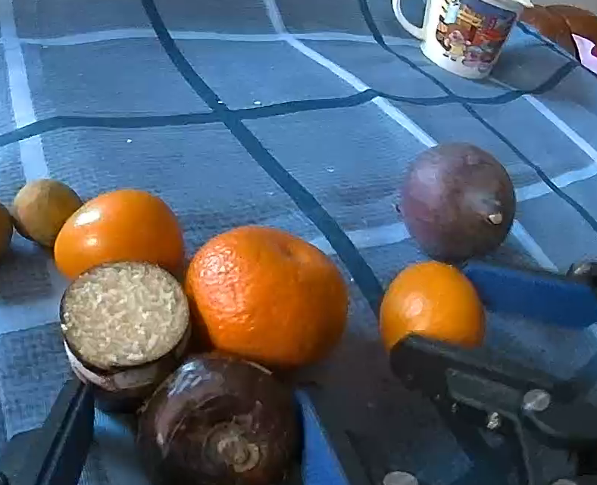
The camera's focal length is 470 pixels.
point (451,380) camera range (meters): 0.119
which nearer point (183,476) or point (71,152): point (183,476)
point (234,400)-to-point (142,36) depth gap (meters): 0.178
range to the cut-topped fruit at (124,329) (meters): 0.104
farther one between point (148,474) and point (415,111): point (415,111)
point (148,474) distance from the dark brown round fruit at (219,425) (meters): 0.027
